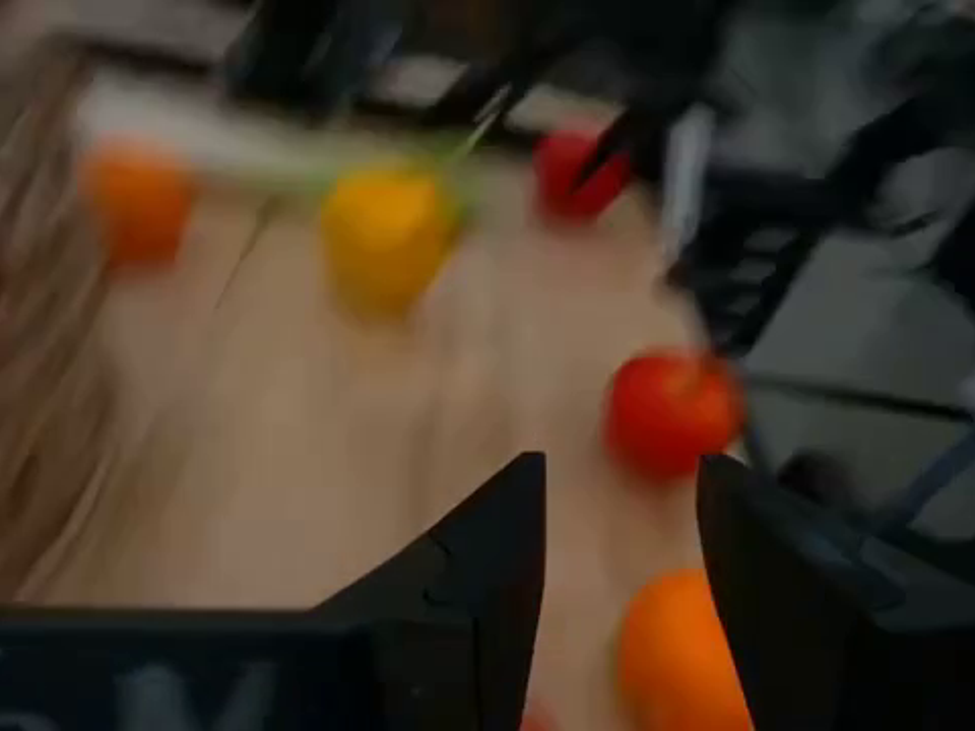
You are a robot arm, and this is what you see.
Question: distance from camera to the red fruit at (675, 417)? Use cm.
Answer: 35.9

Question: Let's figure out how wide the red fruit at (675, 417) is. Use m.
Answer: 0.076

